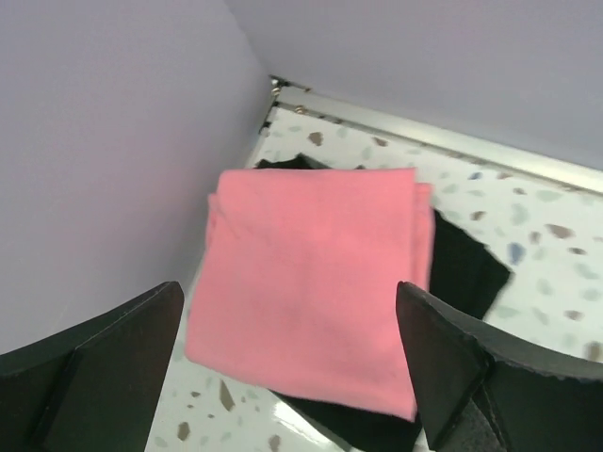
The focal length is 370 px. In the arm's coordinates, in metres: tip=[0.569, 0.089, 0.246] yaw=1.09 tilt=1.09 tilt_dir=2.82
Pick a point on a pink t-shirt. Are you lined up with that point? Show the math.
Pink t-shirt: at (311, 273)
Going straight down, the gripper lands at: (356, 301)
Gap right in the image ≈ -0.042 m
Gap up in the image ≈ 0.026 m
Image right, in the arm's axes = (cos(yaw), sin(yaw)) = (cos(1.09), sin(1.09)) = (0.462, 0.887)
Image up, in the arm's axes = (-sin(yaw), cos(yaw)) = (-0.887, 0.462)
Move = gap right × image right + gap up × image up = -0.042 × (0.462, 0.887) + 0.026 × (-0.887, 0.462) = (-0.042, -0.025) m
Target = tip + move = (0.569, 0.089) + (-0.042, -0.025) = (0.527, 0.064) m
Distance to move = √((-0.042)² + (-0.025)²) = 0.049 m
Lined up (within 0.02 m)? 0.049 ≥ 0.02, so no
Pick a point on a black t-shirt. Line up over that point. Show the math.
Black t-shirt: at (463, 264)
Going straight down, the gripper lands at: (356, 301)
Gap right in the image ≈ 0.093 m
Gap up in the image ≈ 0.034 m
Image right, in the arm's axes = (cos(yaw), sin(yaw)) = (cos(1.09), sin(1.09)) = (0.462, 0.887)
Image up, in the arm's axes = (-sin(yaw), cos(yaw)) = (-0.887, 0.462)
Move = gap right × image right + gap up × image up = 0.093 × (0.462, 0.887) + 0.034 × (-0.887, 0.462) = (0.013, 0.098) m
Target = tip + move = (0.569, 0.089) + (0.013, 0.098) = (0.582, 0.187) m
Distance to move = √(0.013² + 0.098²) = 0.099 m
Lined up already (within 0.02 m)? 0.099 ≥ 0.02, so no
